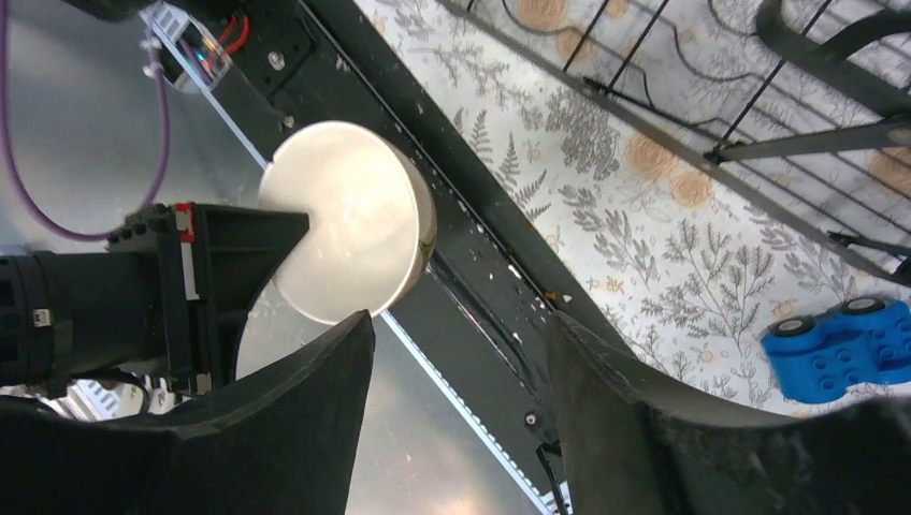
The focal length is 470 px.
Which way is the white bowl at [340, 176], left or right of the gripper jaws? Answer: Aligning the TCP with the white bowl at [340, 176] requires a shift to the left.
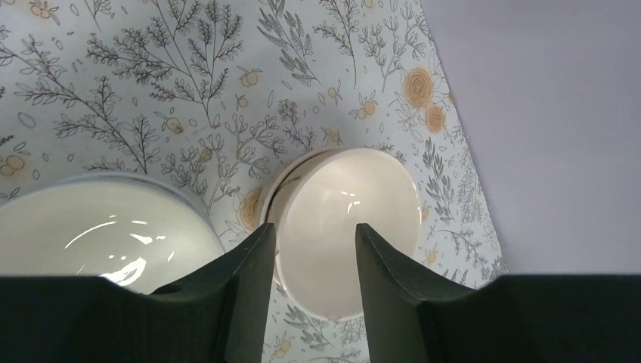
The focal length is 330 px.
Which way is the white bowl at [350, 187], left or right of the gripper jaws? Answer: Aligning the TCP with the white bowl at [350, 187] requires a shift to the right.
